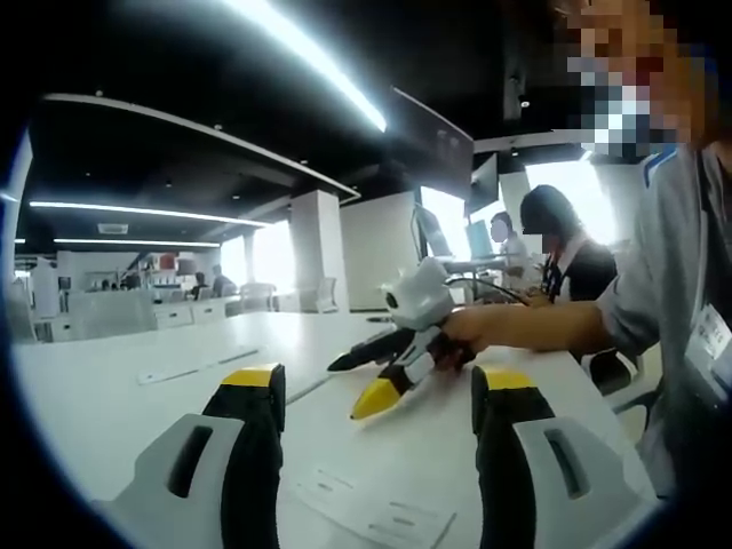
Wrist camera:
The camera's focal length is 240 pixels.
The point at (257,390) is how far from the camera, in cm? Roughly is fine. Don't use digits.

Eight centimetres.

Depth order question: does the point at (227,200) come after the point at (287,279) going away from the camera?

No.

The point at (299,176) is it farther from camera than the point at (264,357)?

Yes.

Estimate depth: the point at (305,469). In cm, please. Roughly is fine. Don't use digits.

Thirteen centimetres.

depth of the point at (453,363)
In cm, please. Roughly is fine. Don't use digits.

Thirty centimetres.

